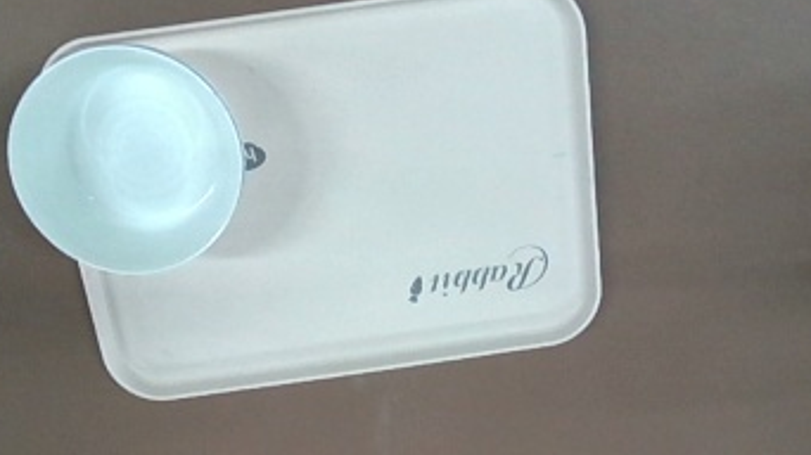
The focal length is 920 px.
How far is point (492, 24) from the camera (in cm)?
51.5
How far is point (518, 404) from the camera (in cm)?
59.4
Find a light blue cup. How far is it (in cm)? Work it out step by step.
Pixel: (126, 152)
Edge pixels: (8, 159), (243, 159)
Apparent span = 243 - 8 = 235 px
Real span ~ 12.0 cm
Depth = focal length * real span / apparent span = 920 * 12.0 / 235 = 47.0 cm
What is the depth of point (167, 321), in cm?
56.0
